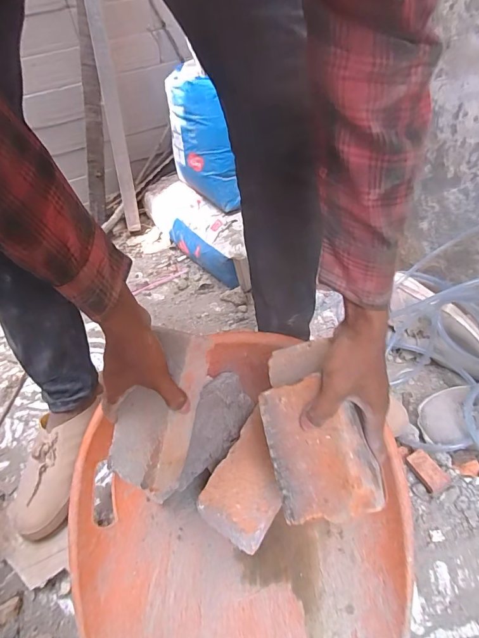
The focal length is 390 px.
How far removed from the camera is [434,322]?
0.675 meters

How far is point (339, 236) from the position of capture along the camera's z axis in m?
0.336

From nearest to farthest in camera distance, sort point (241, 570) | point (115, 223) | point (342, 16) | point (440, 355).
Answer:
point (342, 16)
point (241, 570)
point (440, 355)
point (115, 223)

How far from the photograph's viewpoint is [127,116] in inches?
41.51

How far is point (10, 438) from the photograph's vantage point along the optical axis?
0.712m

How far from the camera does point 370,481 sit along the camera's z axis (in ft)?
1.221

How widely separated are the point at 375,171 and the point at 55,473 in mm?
595

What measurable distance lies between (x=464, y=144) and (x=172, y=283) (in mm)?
674

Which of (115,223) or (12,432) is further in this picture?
(115,223)

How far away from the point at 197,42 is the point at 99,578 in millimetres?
678

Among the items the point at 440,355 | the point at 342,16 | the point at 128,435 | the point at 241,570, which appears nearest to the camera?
the point at 342,16

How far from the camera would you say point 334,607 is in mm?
477

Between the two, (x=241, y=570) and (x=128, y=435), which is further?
(x=241, y=570)

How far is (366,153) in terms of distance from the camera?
27.9cm

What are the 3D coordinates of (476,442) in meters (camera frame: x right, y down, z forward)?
(0.343, 0.179, 0.563)

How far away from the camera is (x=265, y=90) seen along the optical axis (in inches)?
16.77

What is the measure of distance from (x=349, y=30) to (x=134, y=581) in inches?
24.78

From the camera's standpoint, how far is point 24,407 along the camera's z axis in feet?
2.486

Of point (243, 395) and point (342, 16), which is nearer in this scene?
point (342, 16)

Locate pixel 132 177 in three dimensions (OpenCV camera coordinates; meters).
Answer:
(-0.299, -0.396, 1.088)

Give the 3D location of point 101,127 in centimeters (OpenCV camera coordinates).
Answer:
(-37.0, -51.2, 103.8)

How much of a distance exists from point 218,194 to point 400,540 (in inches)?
30.86

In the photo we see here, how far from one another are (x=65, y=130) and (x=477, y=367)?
108.2 centimetres
